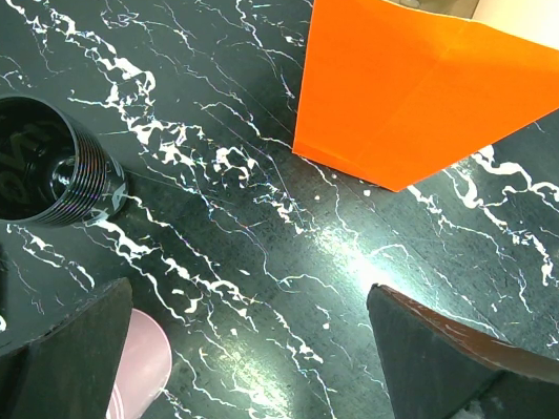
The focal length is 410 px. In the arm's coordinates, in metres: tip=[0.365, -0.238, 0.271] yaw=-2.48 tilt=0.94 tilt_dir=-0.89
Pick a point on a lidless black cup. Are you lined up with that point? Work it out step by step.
Lidless black cup: pixel (29, 167)
Spot straight below the gripper: (262, 277)
Gap right in the picture ≈ -0.197 m
Gap up in the picture ≈ 0.092 m
Picture right, in the arm's axes = (cos(yaw), sin(yaw)) = (cos(-2.48), sin(-2.48)) = (-0.789, -0.614)
Picture up, in the arm's axes = (-sin(yaw), cos(yaw)) = (0.614, -0.789)
Move = gap right × picture right + gap up × picture up = -0.197 × (-0.789, -0.614) + 0.092 × (0.614, -0.789) = (0.212, 0.048) m
New position = tip + move = (0.365, -0.238) + (0.212, 0.048) = (0.577, -0.190) m
Distance to move = √(0.212² + 0.048²) = 0.217 m
Lined up (within 0.02 m)? 0.217 ≥ 0.02, so no
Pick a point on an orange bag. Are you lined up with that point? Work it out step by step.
Orange bag: pixel (408, 88)
Spot straight below the gripper: (262, 277)
Gap right in the picture ≈ 0.072 m
Gap up in the picture ≈ 0.094 m
Picture right, in the arm's axes = (cos(yaw), sin(yaw)) = (cos(-2.48), sin(-2.48)) = (-0.789, -0.614)
Picture up, in the arm's axes = (-sin(yaw), cos(yaw)) = (0.614, -0.789)
Move = gap right × picture right + gap up × picture up = 0.072 × (-0.789, -0.614) + 0.094 × (0.614, -0.789) = (0.001, -0.118) m
New position = tip + move = (0.365, -0.238) + (0.001, -0.118) = (0.366, -0.356) m
Distance to move = √(0.001² + (-0.118)²) = 0.118 m
Lined up (within 0.02 m)? 0.118 ≥ 0.02, so no
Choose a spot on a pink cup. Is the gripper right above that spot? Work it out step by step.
Pink cup: pixel (144, 370)
Spot straight below the gripper: (262, 277)
Gap right in the picture ≈ -0.095 m
Gap up in the picture ≈ -0.075 m
Picture right, in the arm's axes = (cos(yaw), sin(yaw)) = (cos(-2.48), sin(-2.48)) = (-0.789, -0.614)
Picture up, in the arm's axes = (-sin(yaw), cos(yaw)) = (0.614, -0.789)
Move = gap right × picture right + gap up × picture up = -0.095 × (-0.789, -0.614) + (-0.075) × (0.614, -0.789) = (0.029, 0.118) m
New position = tip + move = (0.365, -0.238) + (0.029, 0.118) = (0.394, -0.120) m
Distance to move = √(0.029² + 0.118²) = 0.122 m
Lined up (within 0.02 m)? 0.122 ≥ 0.02, so no
